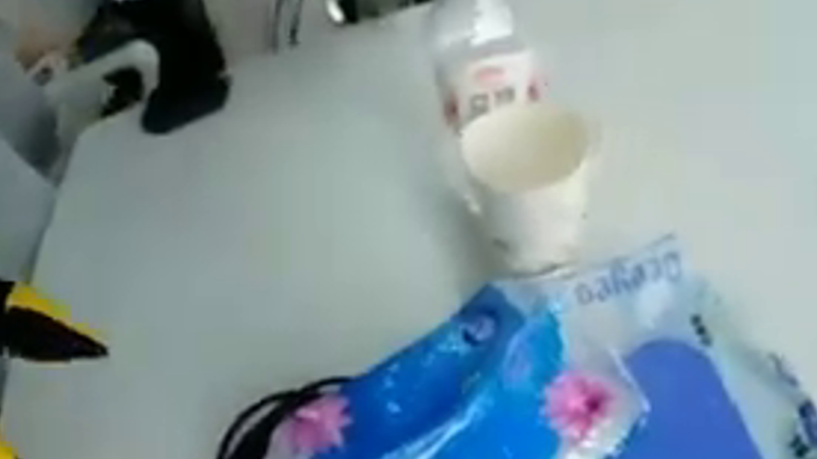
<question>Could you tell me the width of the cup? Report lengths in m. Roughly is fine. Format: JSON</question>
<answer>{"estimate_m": 0.05}</answer>
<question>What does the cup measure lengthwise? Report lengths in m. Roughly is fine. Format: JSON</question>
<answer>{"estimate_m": 0.09}</answer>
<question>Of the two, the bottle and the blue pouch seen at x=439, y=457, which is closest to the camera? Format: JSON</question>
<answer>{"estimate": "blue pouch"}</answer>
